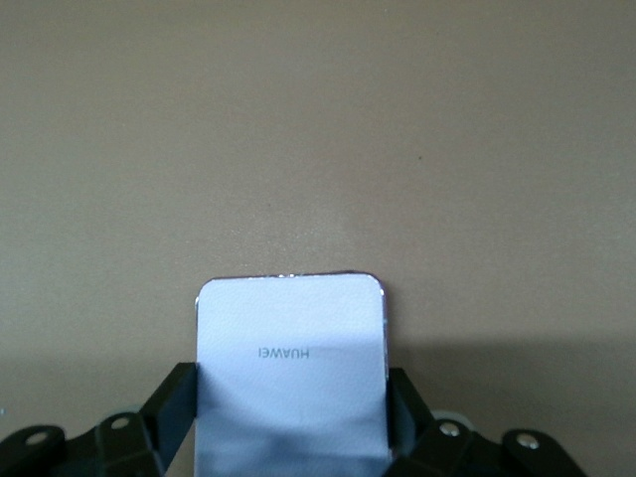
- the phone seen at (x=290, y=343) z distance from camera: 14.2 centimetres.
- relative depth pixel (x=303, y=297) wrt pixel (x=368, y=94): -3.0 centimetres.
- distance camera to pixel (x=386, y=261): 16.1 centimetres.
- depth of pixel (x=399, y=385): 13.3 centimetres.
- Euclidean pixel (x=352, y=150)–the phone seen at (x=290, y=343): 8.7 centimetres.
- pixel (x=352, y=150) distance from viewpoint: 17.2 centimetres.
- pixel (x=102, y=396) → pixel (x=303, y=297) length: 10.5 centimetres.
